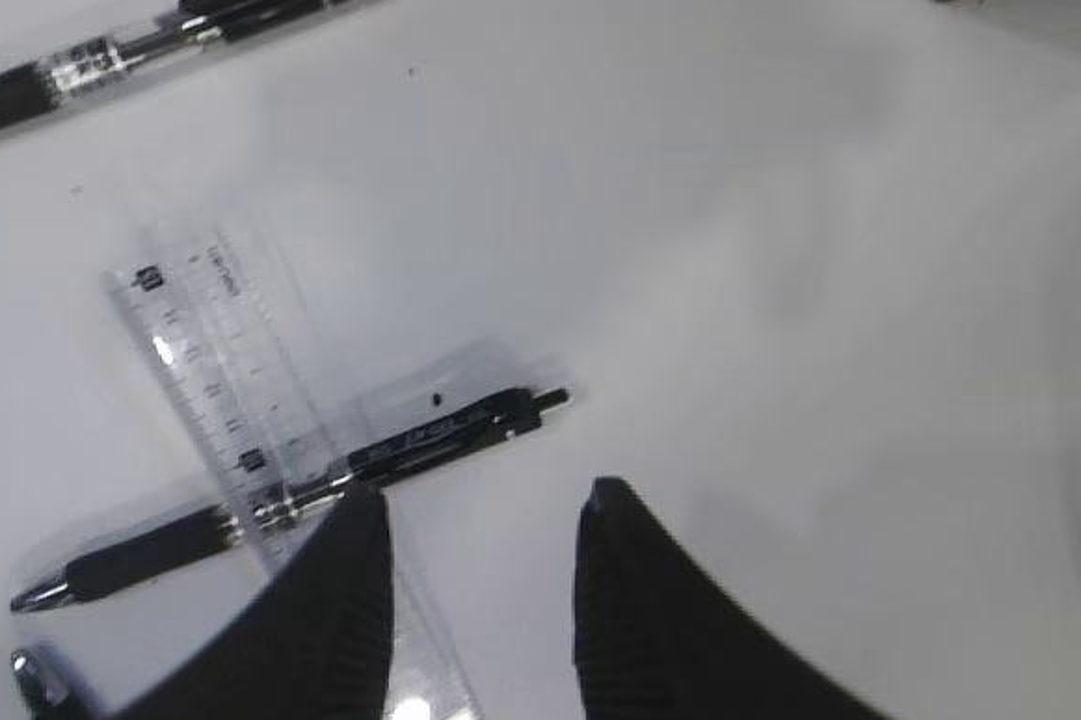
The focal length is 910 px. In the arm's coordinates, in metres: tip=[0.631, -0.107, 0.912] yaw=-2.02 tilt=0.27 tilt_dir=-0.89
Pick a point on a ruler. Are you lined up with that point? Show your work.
Ruler: pixel (216, 361)
Spot straight below the gripper: (417, 333)
Error right in the image ≈ -0.048 m
Error up in the image ≈ -0.002 m
Image right, in the arm's axes = (cos(yaw), sin(yaw)) = (cos(-2.02), sin(-2.02)) = (-0.434, -0.901)
Image up, in the arm's axes = (-sin(yaw), cos(yaw)) = (0.901, -0.434)
Move = error right × image right + error up × image up = -0.048 × (-0.434, -0.901) + (-0.002) × (0.901, -0.434) = (0.019, 0.044) m
Goal = tip + move = (0.631, -0.107) + (0.019, 0.044) = (0.650, -0.063) m
Distance to move = √(0.019² + 0.044²) = 0.048 m
Lined up (within 0.02 m)? 0.048 ≥ 0.02, so no
